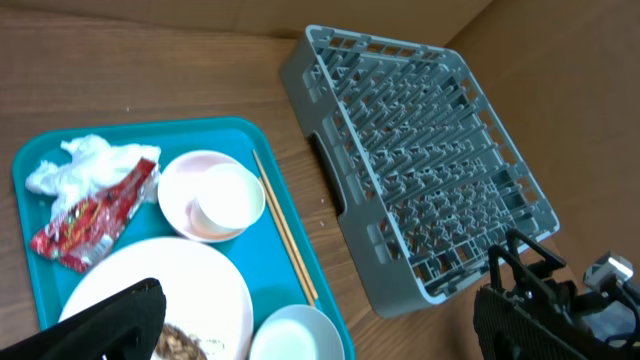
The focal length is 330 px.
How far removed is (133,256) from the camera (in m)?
0.352

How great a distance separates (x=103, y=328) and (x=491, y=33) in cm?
110.3

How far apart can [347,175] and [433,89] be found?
428mm

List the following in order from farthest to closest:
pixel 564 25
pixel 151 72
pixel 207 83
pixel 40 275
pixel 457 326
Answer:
1. pixel 564 25
2. pixel 457 326
3. pixel 207 83
4. pixel 151 72
5. pixel 40 275

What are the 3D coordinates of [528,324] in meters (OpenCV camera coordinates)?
(0.047, 0.032, 0.072)

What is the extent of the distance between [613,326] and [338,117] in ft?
1.426

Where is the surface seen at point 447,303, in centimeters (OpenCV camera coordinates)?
(22.4, 21.8, 57.5)

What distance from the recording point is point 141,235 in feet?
1.241

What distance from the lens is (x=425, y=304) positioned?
0.436 meters

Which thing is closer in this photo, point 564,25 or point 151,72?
point 151,72

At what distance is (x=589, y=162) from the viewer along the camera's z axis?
0.811 metres

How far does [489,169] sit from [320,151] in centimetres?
41.7

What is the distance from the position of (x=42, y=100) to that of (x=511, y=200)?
2.862 ft

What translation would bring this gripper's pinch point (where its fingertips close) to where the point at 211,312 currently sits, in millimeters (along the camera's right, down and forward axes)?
(-124, 116, 274)

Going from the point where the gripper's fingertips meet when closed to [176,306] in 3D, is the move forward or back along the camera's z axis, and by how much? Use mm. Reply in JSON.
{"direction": "forward", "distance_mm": 258}

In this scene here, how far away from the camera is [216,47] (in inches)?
22.33

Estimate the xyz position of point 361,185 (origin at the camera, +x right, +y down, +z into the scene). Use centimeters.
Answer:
(6.1, 0.7, 49.7)

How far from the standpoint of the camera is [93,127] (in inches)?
15.30

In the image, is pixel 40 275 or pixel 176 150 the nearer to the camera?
pixel 40 275

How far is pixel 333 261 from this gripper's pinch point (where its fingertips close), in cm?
41.2

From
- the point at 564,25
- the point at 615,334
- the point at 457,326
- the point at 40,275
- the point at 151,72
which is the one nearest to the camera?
the point at 40,275

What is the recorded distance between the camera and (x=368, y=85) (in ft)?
2.254

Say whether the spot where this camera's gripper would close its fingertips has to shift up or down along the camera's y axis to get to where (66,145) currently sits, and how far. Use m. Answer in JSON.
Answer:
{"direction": "up", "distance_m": 0.075}

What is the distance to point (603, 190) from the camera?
0.799m

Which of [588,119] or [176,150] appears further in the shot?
[588,119]

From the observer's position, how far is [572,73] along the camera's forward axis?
2.622 feet

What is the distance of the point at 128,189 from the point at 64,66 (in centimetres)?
22.2
